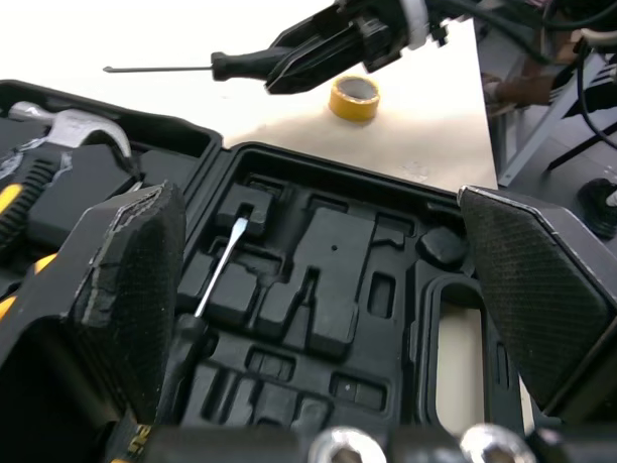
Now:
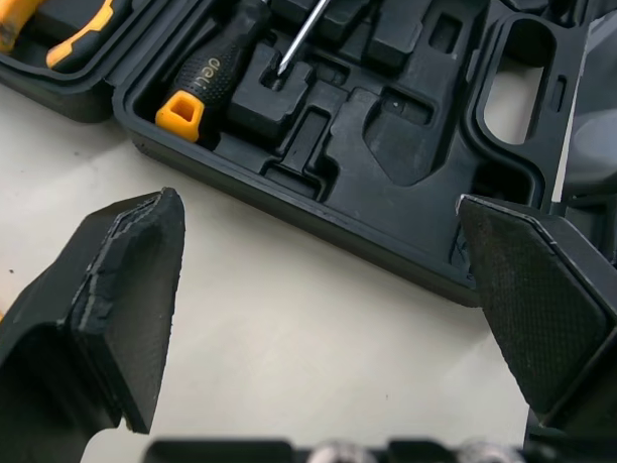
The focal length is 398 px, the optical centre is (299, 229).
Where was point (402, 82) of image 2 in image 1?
[350, 364]
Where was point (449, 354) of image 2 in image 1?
out of view
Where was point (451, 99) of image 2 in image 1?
[401, 376]
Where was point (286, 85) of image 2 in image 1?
[230, 411]
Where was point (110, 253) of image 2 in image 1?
on the gripper
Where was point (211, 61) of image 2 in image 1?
hidden
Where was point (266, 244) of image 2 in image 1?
out of view
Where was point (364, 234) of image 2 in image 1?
out of view
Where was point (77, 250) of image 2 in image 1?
on the gripper
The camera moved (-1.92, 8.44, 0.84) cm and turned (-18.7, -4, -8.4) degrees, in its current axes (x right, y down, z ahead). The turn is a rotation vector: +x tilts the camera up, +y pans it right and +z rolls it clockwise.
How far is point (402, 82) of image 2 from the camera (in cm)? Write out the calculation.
In image 1: (350, 364)
Lens distortion: small
With the camera's turn undone = (350, 364) rotated by (18.7, 4, 8.4) degrees = (365, 238)
Parallax in y = 238 - 82 = 156 px
Pixels from centre = 238 - 229 = 9 px
Depth = (focal length · move down - pixels from centre · move ahead) / parallax = (398 · 8.44 - 9 · 0.84) / 156 = (3359.12 - 7.56) / 156 = 3351.56 / 156 = 21.5 cm
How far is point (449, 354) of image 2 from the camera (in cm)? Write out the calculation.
In image 1: out of view, so can't triangulate
Depth ≈ 16.1 cm
